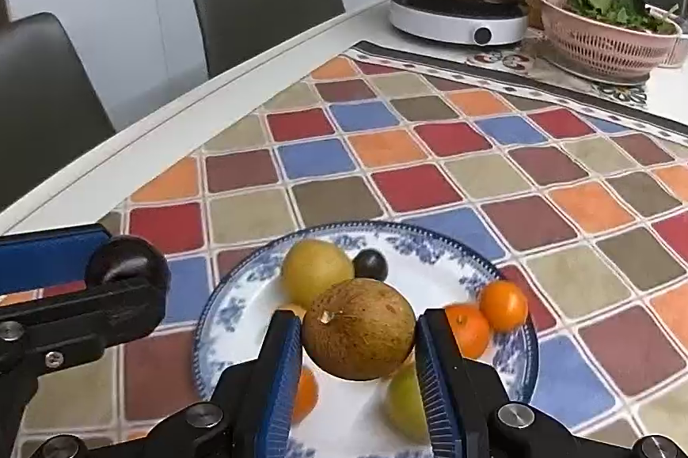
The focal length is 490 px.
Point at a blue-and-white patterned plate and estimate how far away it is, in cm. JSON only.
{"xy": [344, 452], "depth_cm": 23.7}
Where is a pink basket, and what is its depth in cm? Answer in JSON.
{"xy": [617, 53], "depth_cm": 60.6}
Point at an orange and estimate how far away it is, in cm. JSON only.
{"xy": [507, 306], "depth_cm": 28.8}
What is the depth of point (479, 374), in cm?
9.2
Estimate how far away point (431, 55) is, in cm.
73.5
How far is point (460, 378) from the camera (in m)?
0.090
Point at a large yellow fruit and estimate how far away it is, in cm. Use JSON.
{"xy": [357, 331], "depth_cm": 11.0}
